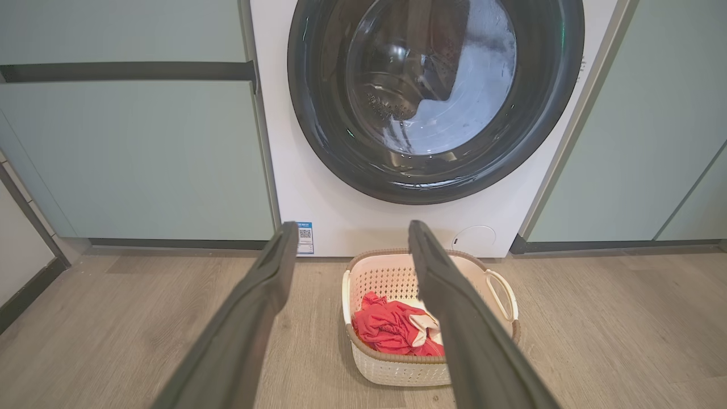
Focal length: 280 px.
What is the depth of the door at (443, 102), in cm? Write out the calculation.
Real size ≈ 48.1 cm
Opposite edges: (292, 102), (567, 102)
Size in pixels = 567 - 292 = 275 px
Depth = focal length × real size / size in pixels = 280 × 48.1 / 275 = 49.0 cm
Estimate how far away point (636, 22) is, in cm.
45.0
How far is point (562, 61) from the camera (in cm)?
44.8
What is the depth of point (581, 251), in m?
0.855
